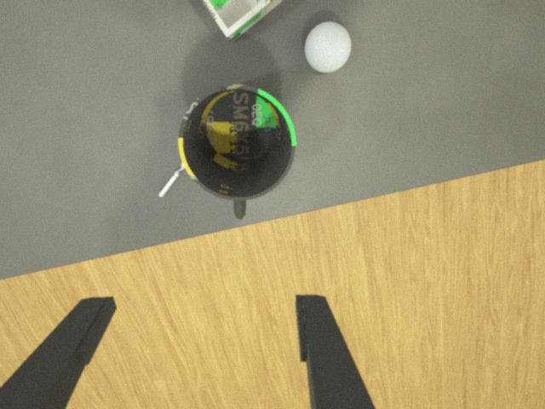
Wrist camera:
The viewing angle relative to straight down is 22°.
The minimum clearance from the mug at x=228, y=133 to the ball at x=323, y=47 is 5 cm.
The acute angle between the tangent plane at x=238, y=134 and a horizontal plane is 0°.
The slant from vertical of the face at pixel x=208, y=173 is 3°.
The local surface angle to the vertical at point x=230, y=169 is 5°.
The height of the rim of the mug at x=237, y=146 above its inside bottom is 9 cm.
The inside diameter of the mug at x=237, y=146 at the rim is 8 cm.
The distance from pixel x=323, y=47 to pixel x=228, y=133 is 12 cm.
